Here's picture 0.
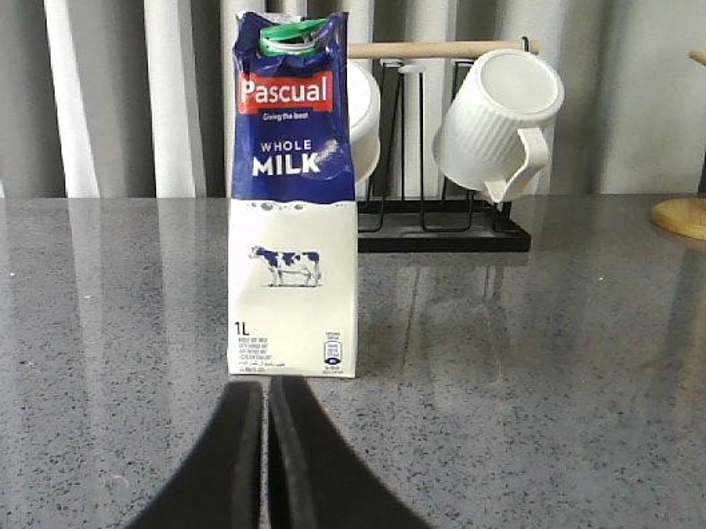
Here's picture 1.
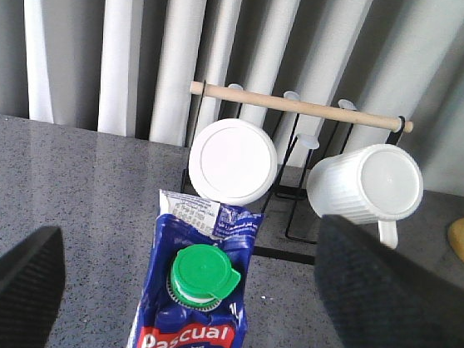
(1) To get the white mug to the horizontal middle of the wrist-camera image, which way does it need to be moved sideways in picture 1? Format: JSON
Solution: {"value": "left"}
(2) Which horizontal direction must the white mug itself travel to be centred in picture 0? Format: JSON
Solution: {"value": "left"}
